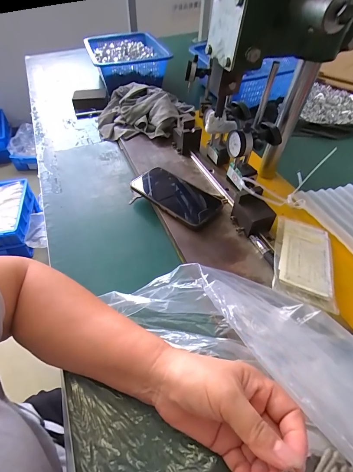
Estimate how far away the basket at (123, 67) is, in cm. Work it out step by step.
Edge pixels: (89, 55), (173, 55)
Physical span ≈ 25.5 cm
Span in pixels = 173 - 89 = 84 px
Focal length ≈ 270 px
Distance = focal length * physical span / span in pixels = 270 * 25.5 / 84 = 82.0 cm
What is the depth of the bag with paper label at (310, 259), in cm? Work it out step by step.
Edge pixels: (278, 217), (338, 314)
Physical span ≈ 15.6 cm
Span in pixels = sqrt((338 - 278)^2 + (314 - 217)^2) = 114 px
Distance = focal length * physical span / span in pixels = 270 * 15.6 / 114 = 36.9 cm
